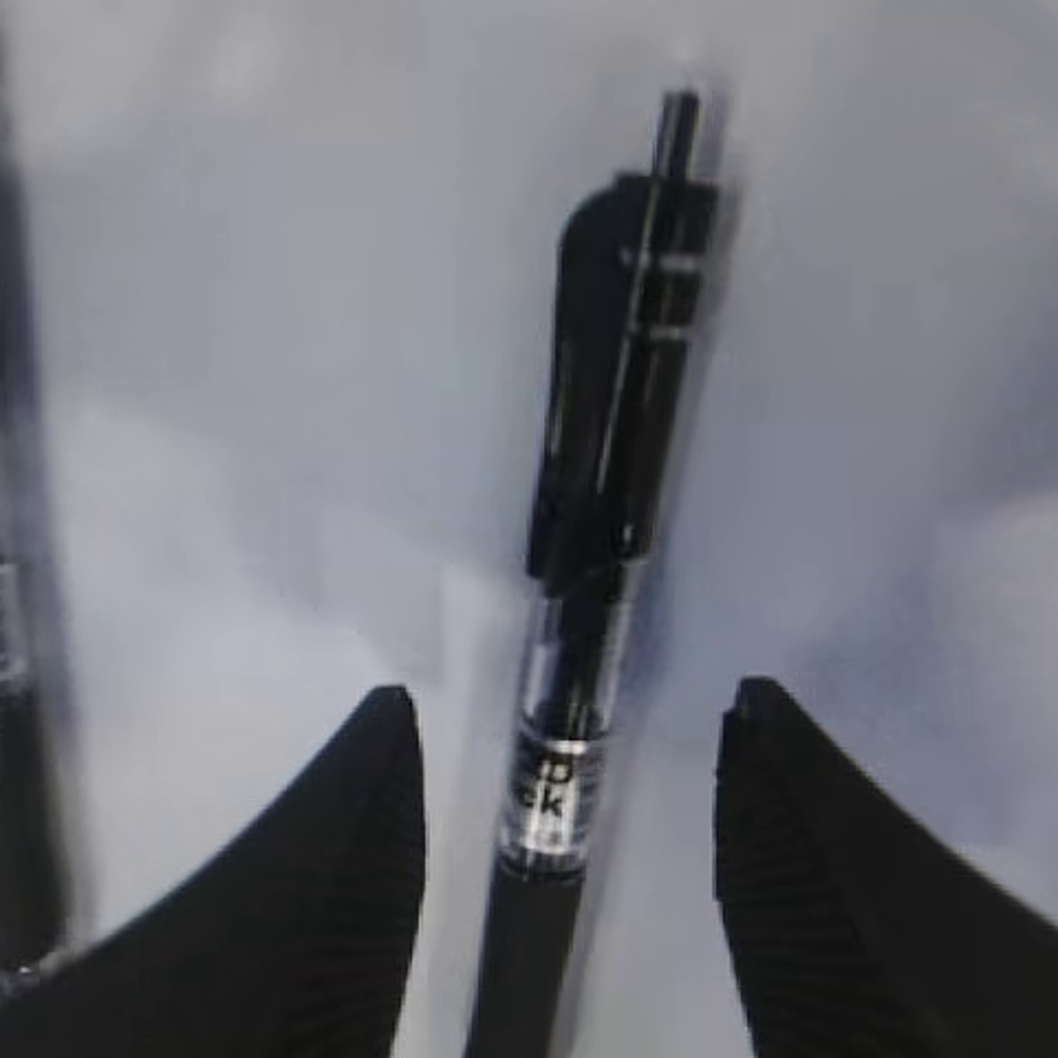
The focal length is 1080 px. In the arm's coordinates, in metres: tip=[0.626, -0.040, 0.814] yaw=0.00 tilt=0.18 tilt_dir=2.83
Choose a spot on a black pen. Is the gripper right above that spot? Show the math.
Black pen: pixel (605, 571)
Where the gripper would land: (571, 682)
Offset right in the image ~ 0.004 m
Offset up in the image ~ 0.014 m
Image right, in the arm's axes = (cos(yaw), sin(yaw)) = (cos(0.00), sin(0.00)) = (1.000, 0.000)
Image up, in the arm's axes = (-sin(yaw), cos(yaw)) = (0.000, 1.000)
Move = offset right * image right + offset up * image up = 0.004 * (1.000, 0.000) + 0.014 * (0.000, 1.000) = (0.004, 0.014) m
Goal = tip + move = (0.626, -0.040) + (0.004, 0.014) = (0.630, -0.026) m
Distance to move = sqrt(0.004**2 + 0.014**2) = 0.015 m
Lined up (within 0.02 m)? 0.015 < 0.02, so yes
